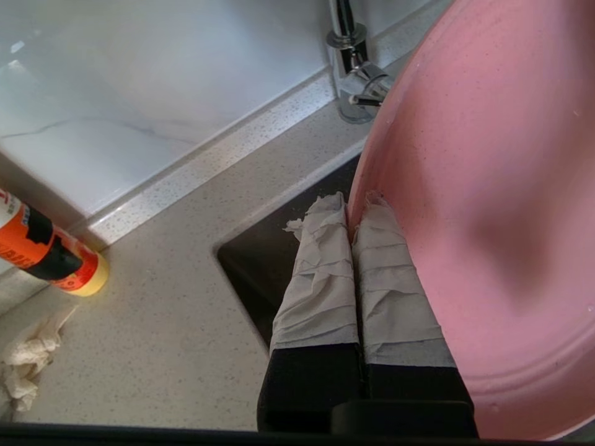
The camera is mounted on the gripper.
(1) Estimate the distance from the camera to the sink near <256, 272>.
Options: 99cm | 48cm
Solution: 48cm
(2) Need depth of pixel <344, 43> from the camera.
Options: 45cm | 91cm
Solution: 45cm
(3) Depth ordering question: pixel <335, 53> in front of pixel <461, 291> relative to the camera?
Options: No | Yes
Solution: No
(4) Is pixel <106, 396> nearer the camera than pixel <271, 100> is?
Options: Yes | No
Solution: Yes
(5) Tell me the distance between the camera and pixel <209, 72>.
Options: 11cm | 46cm | 22cm | 5cm
Solution: 46cm
(6) What's the range from the camera to pixel <299, 39>?
Options: 15cm | 33cm | 49cm | 22cm
Solution: 49cm
(7) I want to know how far pixel <461, 291> is from the sink near <256, 272>.
Options: 33cm | 19cm
Solution: 33cm
(8) Please determine how far apart pixel <335, 53> and pixel <271, 100> are.
Options: 7cm | 11cm
Solution: 11cm
